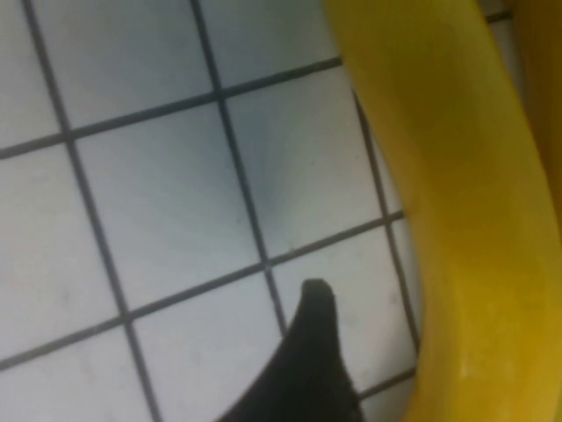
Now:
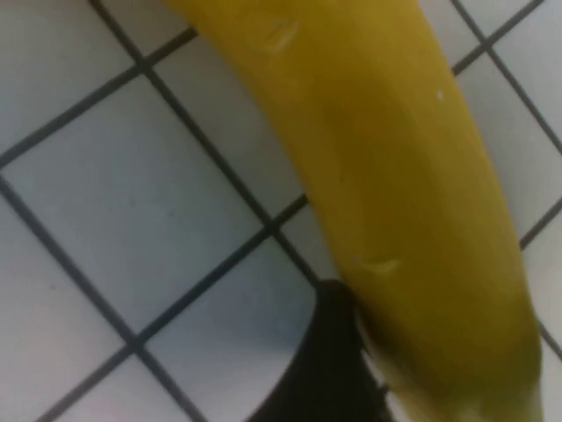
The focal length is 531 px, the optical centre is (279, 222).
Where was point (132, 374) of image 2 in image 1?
[374, 235]
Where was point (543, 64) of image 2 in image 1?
out of view
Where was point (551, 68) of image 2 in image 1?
out of view
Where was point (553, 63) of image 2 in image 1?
out of view
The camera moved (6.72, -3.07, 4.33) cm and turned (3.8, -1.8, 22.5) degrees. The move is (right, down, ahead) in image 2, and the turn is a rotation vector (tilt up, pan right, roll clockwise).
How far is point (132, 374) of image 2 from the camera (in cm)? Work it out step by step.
Same point in image 1: (374, 235)
Lens distortion: small
Corrected for the turn = (374, 235) rotated by (-3.8, 1.8, -22.5) degrees = (396, 229)
Shift in x = 396 − 132 = 264 px
Pixels from centre = 396 − 279 = 117 px
Depth = (focal length × move right − pixels from centre × move ahead) / shift = (531 × 6.72 − 117 × 4.33) / 264 = (3568.32 − 506.61) / 264 = 3061.71 / 264 = 11.6 cm
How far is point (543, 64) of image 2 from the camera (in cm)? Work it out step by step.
Same point in image 1: out of view, so can't triangulate
Depth by eye ≈ 15.9 cm
